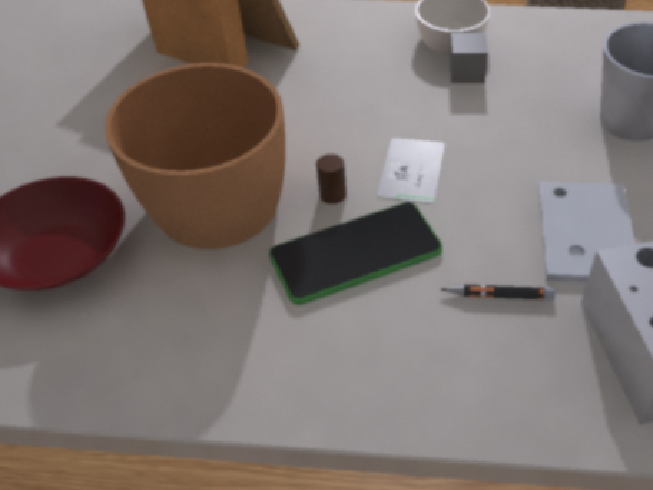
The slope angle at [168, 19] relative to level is 90°.
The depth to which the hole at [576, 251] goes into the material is 0.4 centimetres.
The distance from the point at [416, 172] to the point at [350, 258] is 13.1 centimetres.
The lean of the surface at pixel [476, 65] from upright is 0°.
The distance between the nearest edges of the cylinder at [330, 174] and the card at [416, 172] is 2.9 centimetres.
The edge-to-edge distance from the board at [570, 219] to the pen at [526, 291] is 1.3 centimetres.
